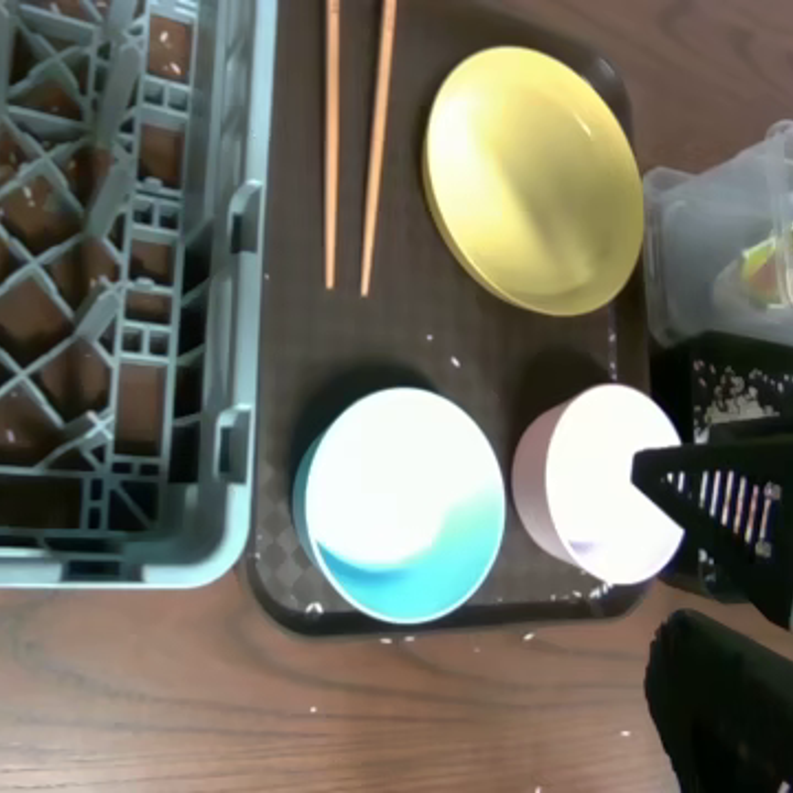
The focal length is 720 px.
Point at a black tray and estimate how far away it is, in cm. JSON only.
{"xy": [435, 338], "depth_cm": 44.4}
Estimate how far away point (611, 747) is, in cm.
46.8
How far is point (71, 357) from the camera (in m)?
0.345
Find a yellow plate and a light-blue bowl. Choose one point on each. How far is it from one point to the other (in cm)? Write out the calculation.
Yellow plate: at (534, 186), depth: about 48.8 cm
Light-blue bowl: at (402, 461), depth: about 40.7 cm
Difference in the image plane: about 20.8 cm
Depth difference = 48.8 - 40.7 = 8.1 cm
Total distance = sqrt(difference in the image plane^2 + depth difference^2) = sqrt(20.8^2 + 8.1^2) = 22.3 cm
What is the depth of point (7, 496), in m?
0.325
